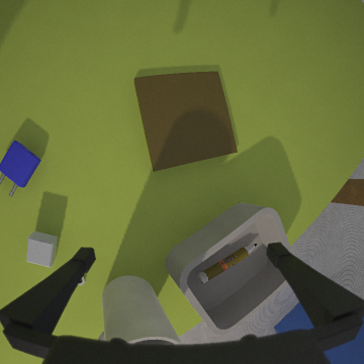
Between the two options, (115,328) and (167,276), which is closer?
(115,328)

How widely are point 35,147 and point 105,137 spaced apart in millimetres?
79

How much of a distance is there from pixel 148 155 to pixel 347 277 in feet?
7.456

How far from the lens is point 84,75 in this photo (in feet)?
0.719

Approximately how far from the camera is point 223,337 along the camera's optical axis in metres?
1.133

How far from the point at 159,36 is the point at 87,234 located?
0.252 meters

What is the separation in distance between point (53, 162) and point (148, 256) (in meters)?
0.150

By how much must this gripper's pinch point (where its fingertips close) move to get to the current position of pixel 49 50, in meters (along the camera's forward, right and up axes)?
(0.082, -0.155, 0.193)

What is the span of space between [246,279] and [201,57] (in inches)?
12.33

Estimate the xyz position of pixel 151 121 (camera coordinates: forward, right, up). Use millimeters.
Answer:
(240, -34, 66)

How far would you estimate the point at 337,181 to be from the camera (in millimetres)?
370

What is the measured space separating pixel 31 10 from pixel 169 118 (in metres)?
0.241

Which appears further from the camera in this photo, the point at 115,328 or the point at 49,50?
the point at 49,50

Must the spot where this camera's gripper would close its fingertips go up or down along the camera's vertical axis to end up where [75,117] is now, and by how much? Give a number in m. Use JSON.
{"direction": "up", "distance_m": 0.109}

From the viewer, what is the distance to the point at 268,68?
30.4 cm

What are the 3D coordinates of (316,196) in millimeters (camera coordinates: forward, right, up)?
(346, 233, -25)

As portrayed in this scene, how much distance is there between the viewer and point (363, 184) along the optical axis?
3.504 feet

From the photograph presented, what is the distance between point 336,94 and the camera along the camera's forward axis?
371mm

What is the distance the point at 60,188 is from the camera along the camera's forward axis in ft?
0.710

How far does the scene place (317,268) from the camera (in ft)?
4.558

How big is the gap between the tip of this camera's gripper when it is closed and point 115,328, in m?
0.101

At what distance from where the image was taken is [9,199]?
0.644 ft

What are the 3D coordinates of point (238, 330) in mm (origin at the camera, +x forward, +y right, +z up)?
(1168, 354, -919)
